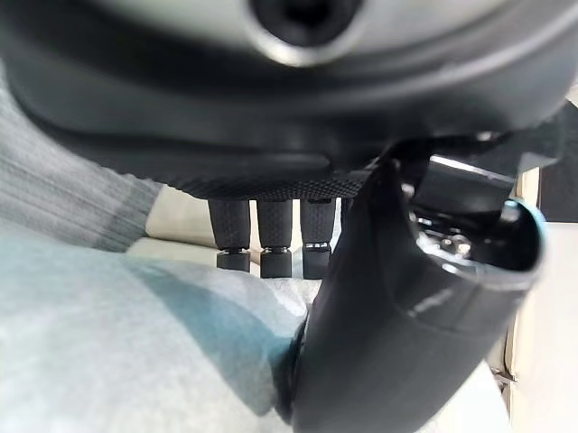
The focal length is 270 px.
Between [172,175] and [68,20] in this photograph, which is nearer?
[68,20]

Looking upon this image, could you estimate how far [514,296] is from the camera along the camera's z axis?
5.2 cm

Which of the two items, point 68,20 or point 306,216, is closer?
point 68,20

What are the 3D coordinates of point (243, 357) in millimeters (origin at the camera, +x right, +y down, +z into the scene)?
(-18, 40, 83)

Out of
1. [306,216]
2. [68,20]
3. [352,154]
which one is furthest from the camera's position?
[306,216]

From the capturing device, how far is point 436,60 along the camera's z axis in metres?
0.05

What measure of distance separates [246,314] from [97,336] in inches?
1.62

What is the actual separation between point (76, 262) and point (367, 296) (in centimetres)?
7.2

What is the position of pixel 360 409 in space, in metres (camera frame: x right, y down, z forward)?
(0.016, 0.051, 0.076)

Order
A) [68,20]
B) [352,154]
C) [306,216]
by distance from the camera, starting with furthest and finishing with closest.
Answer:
[306,216] → [352,154] → [68,20]

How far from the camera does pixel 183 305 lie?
3.16 inches

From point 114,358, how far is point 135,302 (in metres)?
0.01

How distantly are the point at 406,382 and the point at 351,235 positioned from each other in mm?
37

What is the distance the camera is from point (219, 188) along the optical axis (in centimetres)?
9.6

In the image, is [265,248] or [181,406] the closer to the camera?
[181,406]

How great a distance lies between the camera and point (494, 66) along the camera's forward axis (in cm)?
4.6

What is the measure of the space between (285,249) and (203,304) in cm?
6.9

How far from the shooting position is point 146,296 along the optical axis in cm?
7.5

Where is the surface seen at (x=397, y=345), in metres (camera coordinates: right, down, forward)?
(0.021, 0.026, 0.061)

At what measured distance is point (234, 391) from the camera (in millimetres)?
77

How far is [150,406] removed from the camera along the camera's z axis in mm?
61

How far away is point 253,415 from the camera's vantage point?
0.08 metres
